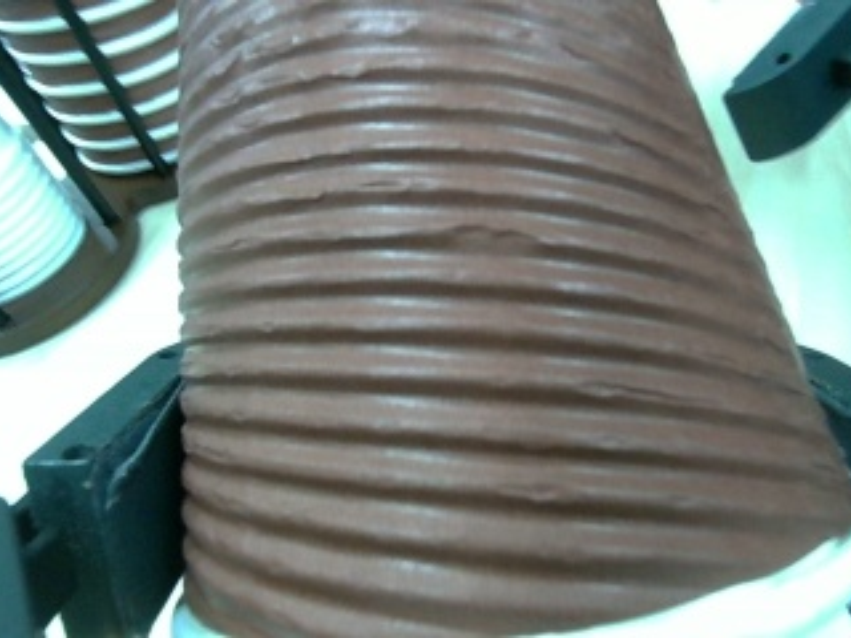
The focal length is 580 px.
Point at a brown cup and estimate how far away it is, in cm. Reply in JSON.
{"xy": [482, 330], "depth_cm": 5.0}
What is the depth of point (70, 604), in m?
0.064
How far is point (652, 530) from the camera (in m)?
0.048
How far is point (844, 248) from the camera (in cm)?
21.8
